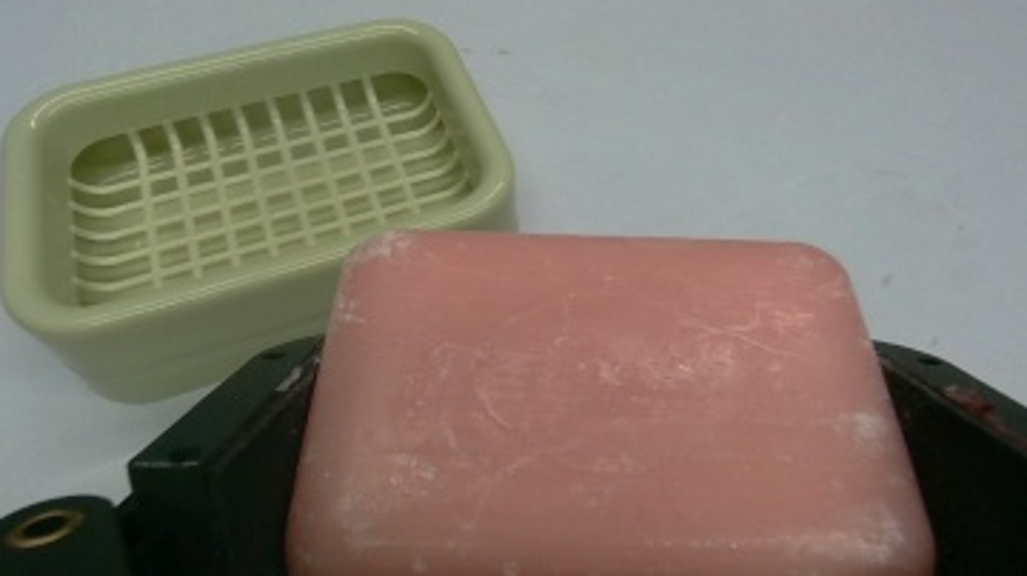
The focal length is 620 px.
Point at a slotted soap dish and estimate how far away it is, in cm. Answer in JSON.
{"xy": [206, 172], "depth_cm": 17.6}
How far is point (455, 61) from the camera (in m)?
0.178
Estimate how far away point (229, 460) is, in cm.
6.4
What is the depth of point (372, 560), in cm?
6.6
